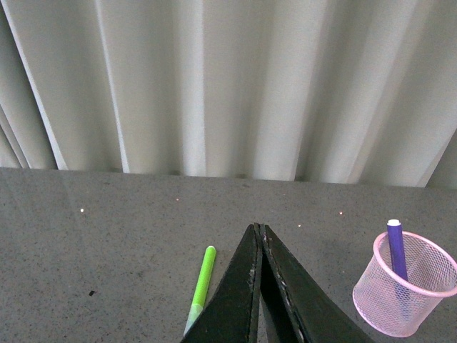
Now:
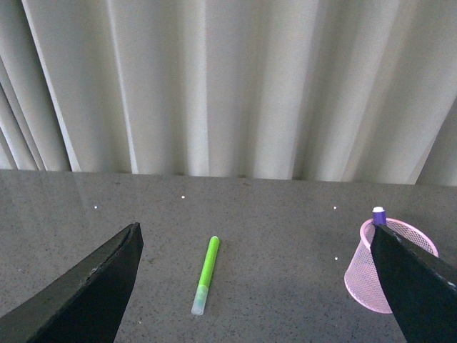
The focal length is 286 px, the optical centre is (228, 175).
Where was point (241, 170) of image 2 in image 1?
[240, 170]
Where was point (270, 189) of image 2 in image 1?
[272, 192]
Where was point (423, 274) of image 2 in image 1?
on the gripper
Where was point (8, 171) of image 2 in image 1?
out of view
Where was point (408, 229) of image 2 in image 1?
[427, 245]
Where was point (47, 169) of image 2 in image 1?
[31, 167]
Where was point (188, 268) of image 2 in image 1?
[181, 282]
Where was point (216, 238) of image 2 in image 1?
[212, 248]
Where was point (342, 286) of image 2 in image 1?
[350, 304]
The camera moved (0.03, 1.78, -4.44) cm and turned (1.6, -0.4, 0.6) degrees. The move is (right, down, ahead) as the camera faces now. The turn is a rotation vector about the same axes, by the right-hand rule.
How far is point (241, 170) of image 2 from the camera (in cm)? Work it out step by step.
In image 1: (240, 170)
Lens distortion: small
With the camera's turn undone = (240, 170) rotated by (-1.6, 0.4, -0.6) degrees = (242, 178)
Parallax in y = 178 - 170 = 8 px, too small to triangulate
Depth by eye: about 68.2 cm
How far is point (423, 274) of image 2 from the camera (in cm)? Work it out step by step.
In image 1: it moves with the camera, so can't triangulate
Depth by eye: about 7.6 cm
